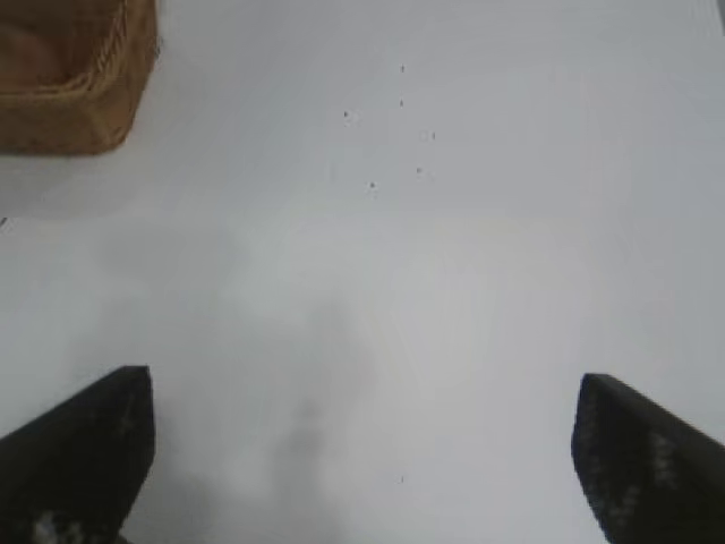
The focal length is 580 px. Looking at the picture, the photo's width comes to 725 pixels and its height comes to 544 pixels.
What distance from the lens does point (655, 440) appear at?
0.09 m

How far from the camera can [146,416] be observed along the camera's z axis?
117 millimetres

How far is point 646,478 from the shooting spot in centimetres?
9.6

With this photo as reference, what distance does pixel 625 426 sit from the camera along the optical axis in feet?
0.34

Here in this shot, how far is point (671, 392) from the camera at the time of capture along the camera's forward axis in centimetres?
36.5

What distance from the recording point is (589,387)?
116 millimetres

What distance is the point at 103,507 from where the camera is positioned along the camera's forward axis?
0.10 meters

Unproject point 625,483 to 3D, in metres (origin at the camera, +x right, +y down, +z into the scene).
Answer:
(0.045, 0.039, 0.103)

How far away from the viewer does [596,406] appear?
0.11 m

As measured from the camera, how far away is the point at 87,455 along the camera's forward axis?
0.310ft
